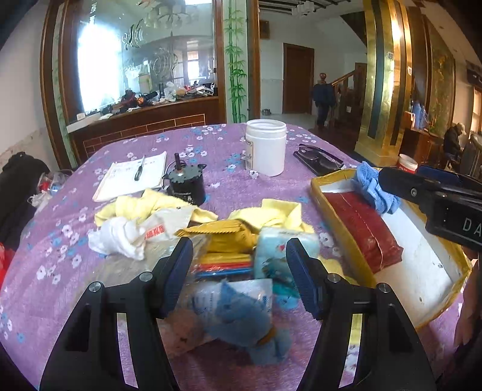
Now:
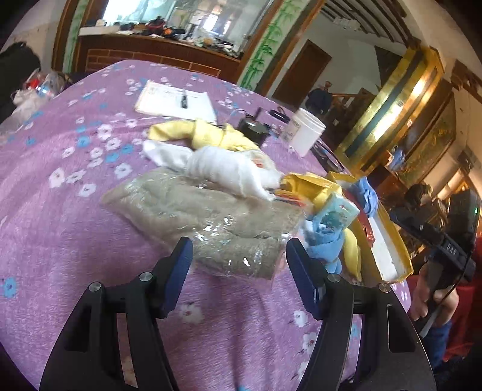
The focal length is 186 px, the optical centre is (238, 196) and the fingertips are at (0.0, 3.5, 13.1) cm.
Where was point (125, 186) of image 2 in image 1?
[77, 273]
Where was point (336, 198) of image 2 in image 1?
[264, 239]
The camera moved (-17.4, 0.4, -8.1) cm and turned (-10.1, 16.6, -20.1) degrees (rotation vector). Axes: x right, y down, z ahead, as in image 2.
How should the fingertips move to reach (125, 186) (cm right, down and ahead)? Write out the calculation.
Same point in image 1: (77, 273)
Lens distortion: too large to triangulate
Estimated depth ≈ 16.8 cm
Right of the camera ≈ -11.8 cm
Down from the camera ≈ -1.0 cm
Offset = (right, down, depth) - fingertips = (-11.8, -1.0, 16.8) - (0.0, 3.5, 13.1) = (-11.8, -4.5, 3.7) cm
Is that point where the fingertips would close? no
